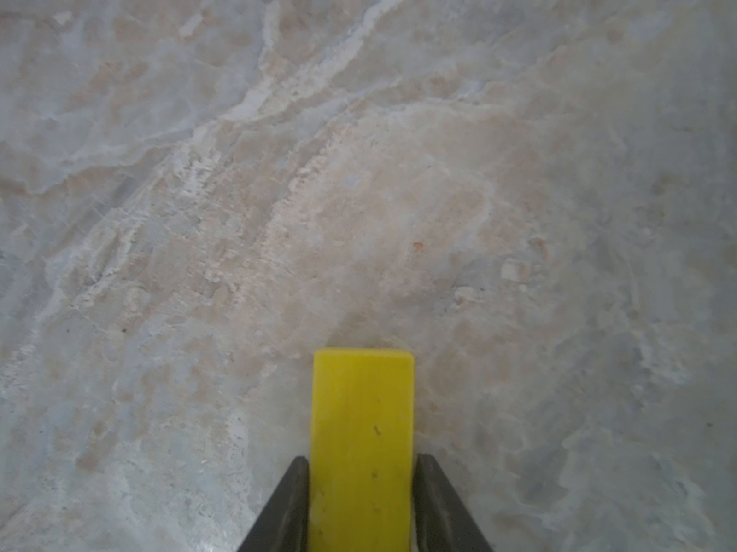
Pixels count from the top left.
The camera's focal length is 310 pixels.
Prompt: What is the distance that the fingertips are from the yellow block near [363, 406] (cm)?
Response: 2.2 cm

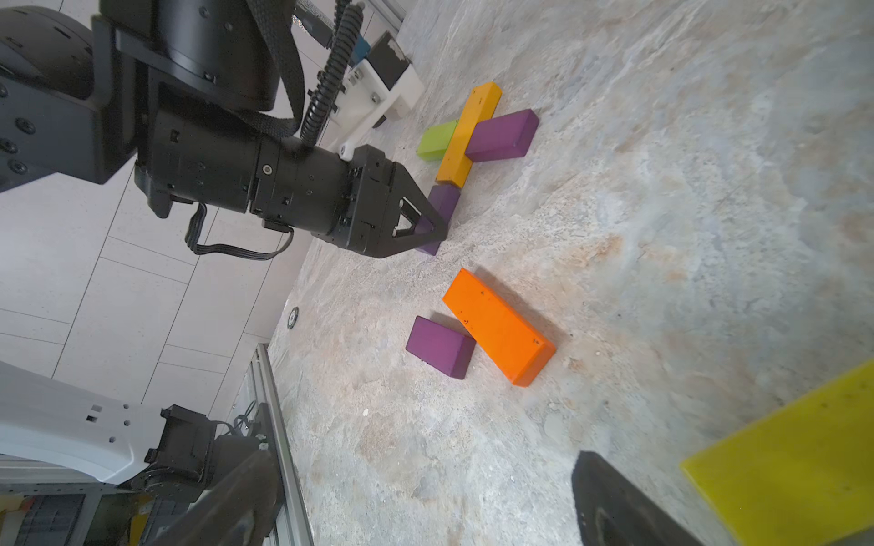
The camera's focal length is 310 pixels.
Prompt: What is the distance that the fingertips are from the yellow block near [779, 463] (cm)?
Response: 11.1 cm

